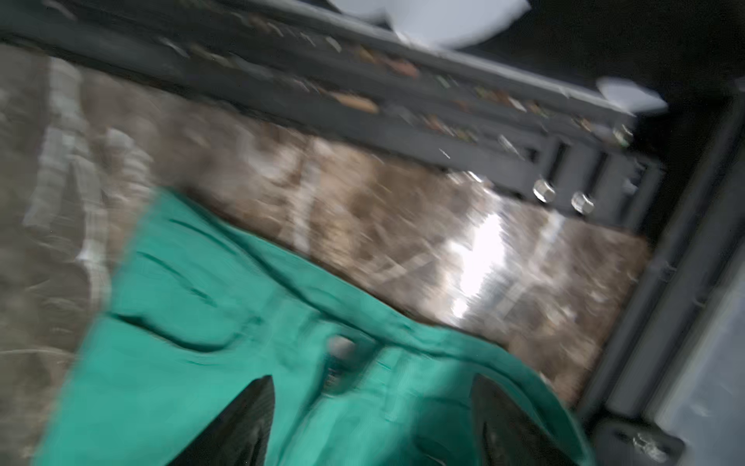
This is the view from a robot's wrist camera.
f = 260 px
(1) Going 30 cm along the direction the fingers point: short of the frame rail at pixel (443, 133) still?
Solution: no
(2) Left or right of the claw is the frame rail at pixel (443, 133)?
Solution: right
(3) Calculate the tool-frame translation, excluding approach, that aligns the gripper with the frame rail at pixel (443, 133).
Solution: 5.3 cm right, 6.6 cm up
